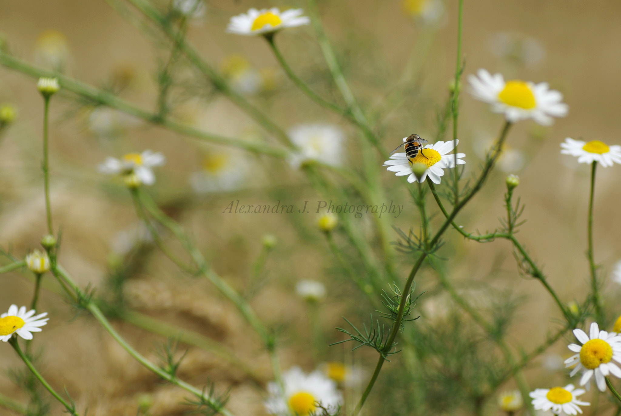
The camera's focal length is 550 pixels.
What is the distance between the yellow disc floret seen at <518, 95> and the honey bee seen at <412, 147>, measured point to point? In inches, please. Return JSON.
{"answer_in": 2}
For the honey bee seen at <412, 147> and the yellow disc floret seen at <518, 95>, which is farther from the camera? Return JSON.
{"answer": "yellow disc floret"}
